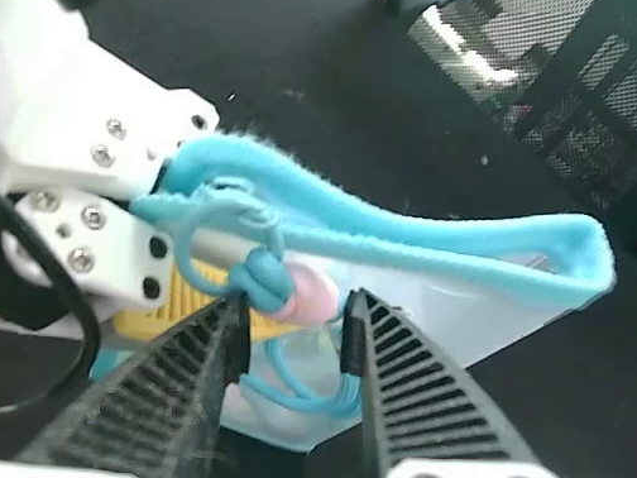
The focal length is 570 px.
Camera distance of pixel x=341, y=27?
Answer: 554 mm
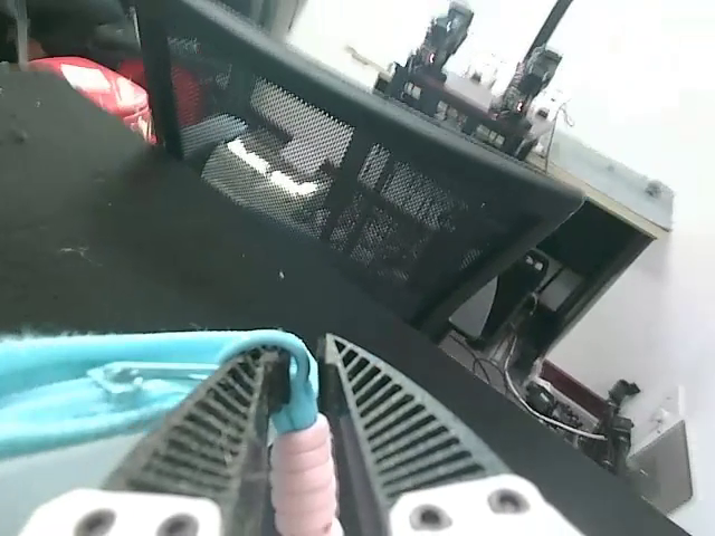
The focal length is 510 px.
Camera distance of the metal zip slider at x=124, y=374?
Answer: 129 mm
